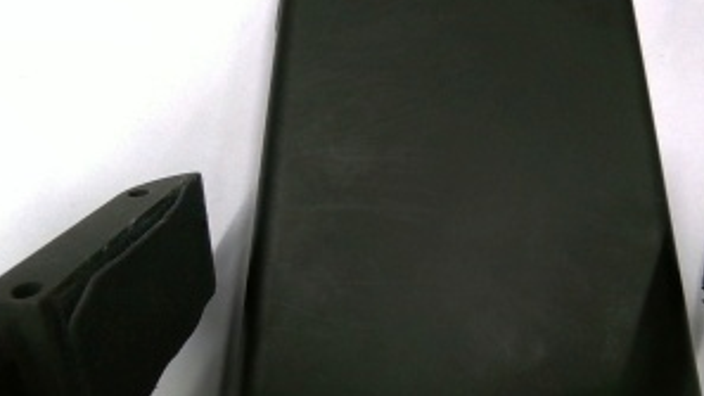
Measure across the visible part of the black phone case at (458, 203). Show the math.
True span ≈ 7.6 cm
Endpoints: (259, 203), (664, 203)
Span in pixels = 664 - 259 = 405 px
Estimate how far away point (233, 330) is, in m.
0.09
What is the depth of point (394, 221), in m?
0.09
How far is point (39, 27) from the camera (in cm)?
11.3
